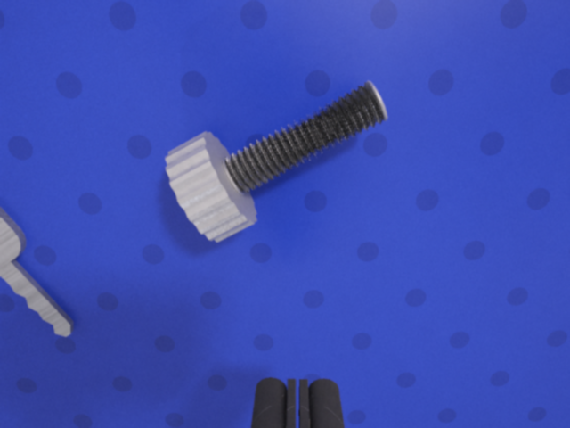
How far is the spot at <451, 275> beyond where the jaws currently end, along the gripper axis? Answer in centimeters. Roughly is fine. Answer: 5 cm
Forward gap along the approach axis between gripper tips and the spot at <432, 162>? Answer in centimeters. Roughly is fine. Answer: 5 cm
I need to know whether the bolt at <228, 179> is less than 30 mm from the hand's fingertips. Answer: no
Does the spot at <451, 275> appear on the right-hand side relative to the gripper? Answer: yes
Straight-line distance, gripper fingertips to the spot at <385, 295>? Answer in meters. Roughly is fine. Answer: 0.06 m
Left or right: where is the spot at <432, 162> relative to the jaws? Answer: right
